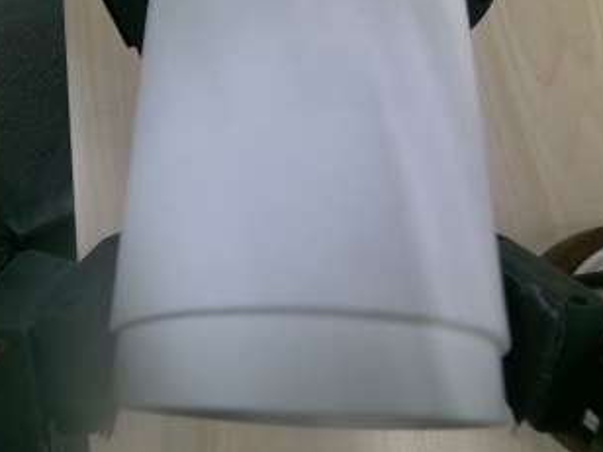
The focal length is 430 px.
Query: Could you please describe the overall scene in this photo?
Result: A plain white, cup-like object fills most of the view, with dark gripper parts on either side of it. Behind it is a light wood-grain surface, with a dark area at the left and part of a brown-rimmed round object at the right edge.
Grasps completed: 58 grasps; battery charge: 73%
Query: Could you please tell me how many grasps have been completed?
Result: 58 grasps have been completed.
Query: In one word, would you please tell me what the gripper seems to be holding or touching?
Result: Cup
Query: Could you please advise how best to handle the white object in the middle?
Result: Hold it gently by its sides with light, even pressure so that it isn't crushed or tipped.
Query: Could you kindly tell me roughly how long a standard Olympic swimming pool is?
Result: A standard Olympic swimming pool is 50 metres long.
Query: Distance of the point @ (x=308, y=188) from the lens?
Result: 6.2 cm
